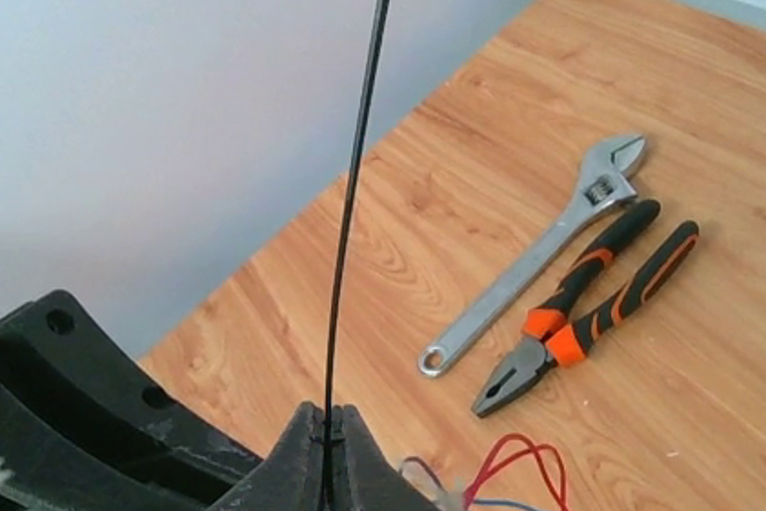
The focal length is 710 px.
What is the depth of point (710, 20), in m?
0.581
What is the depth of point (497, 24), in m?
0.752
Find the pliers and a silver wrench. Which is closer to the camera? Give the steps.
Pliers: at (550, 344), depth ≈ 49.1 cm
Silver wrench: at (612, 159), depth ≈ 54.7 cm
Comparison: 49.1 < 54.7
Closer to the camera: pliers
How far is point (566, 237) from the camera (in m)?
0.539
